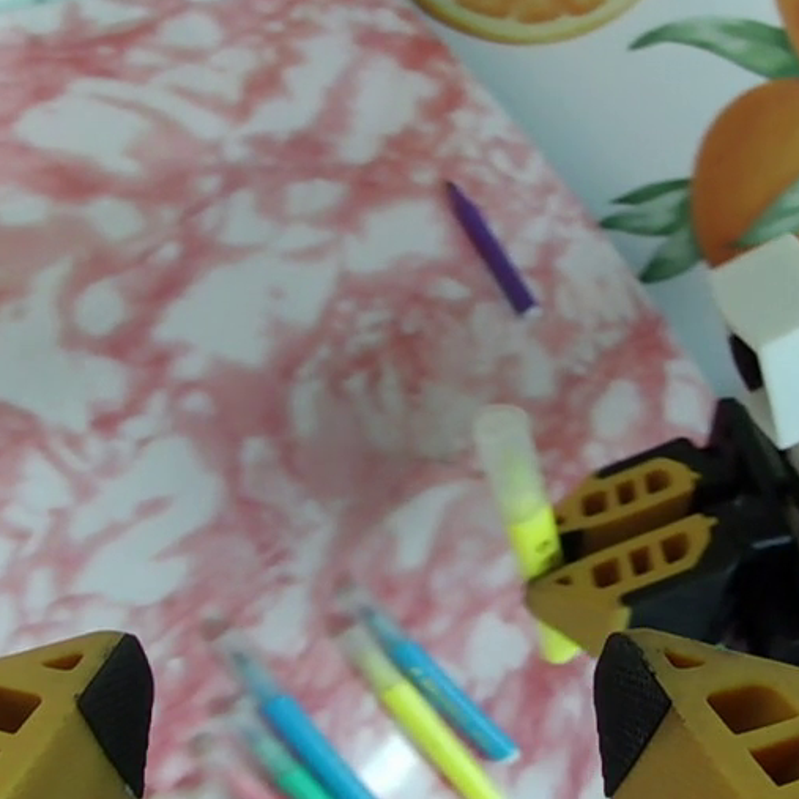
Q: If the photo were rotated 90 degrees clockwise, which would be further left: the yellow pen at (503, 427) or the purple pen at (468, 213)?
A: the yellow pen
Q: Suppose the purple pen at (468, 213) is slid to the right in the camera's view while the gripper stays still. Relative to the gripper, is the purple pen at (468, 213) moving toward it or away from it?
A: away from it
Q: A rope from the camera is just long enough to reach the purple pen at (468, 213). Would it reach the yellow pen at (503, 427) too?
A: yes
